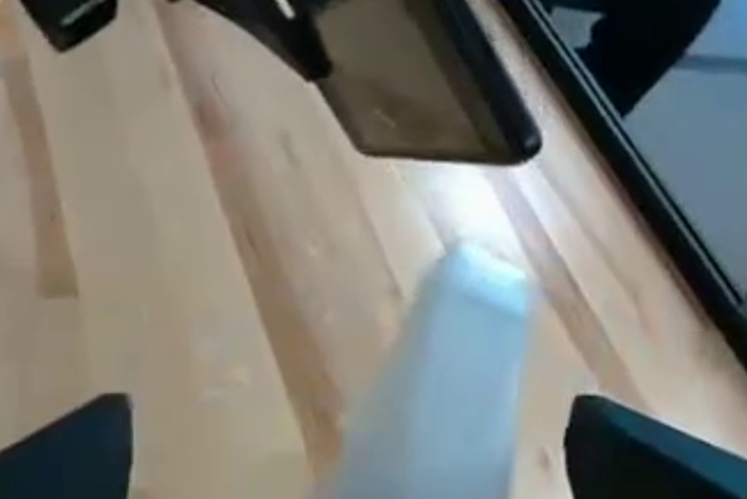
Query: For alignment with the phone near x=424, y=100, what lateral step should the arm take?
Options: left by 3.4 cm | right by 3.4 cm
Result: right by 3.4 cm
Query: Quick check: fingertips to the phone near x=424, y=100, along the approach axis, how far?
Options: 9.9 cm | 5.4 cm | 17.9 cm
Result: 17.9 cm
Query: Going by the picture from the wrist, should the gripper shift up or shift down to point at the phone near x=424, y=100?
Options: up | down
Result: up
